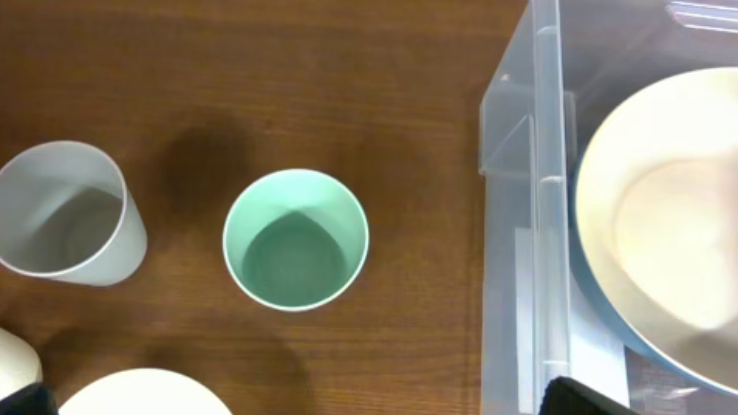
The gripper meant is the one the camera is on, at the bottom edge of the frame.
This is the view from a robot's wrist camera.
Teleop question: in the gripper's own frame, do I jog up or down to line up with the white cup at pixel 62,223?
Down.
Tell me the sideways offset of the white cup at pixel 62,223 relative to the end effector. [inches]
6 in to the left.
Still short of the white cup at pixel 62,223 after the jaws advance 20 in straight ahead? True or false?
False.
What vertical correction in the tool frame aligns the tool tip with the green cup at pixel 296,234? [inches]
3 in down.
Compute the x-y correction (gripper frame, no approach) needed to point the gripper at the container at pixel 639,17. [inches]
8 in to the right and 2 in up.
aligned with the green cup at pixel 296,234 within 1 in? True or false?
False.
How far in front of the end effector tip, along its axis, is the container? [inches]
Approximately 10 in.
